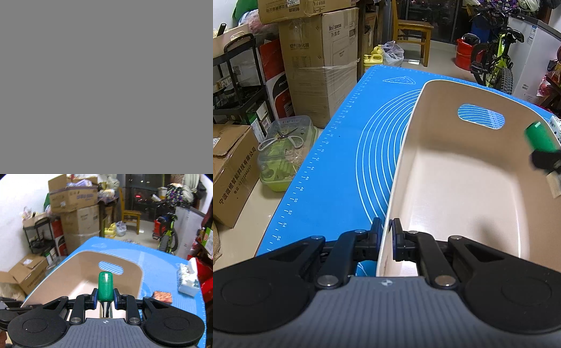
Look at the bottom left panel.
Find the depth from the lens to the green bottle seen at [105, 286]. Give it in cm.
12.6 cm

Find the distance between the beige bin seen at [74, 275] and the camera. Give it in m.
0.307 m

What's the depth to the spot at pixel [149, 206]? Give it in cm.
235.8 cm

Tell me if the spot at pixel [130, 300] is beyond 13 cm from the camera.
No

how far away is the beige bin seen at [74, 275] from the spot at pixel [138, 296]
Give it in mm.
209 mm

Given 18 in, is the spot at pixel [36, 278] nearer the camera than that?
No

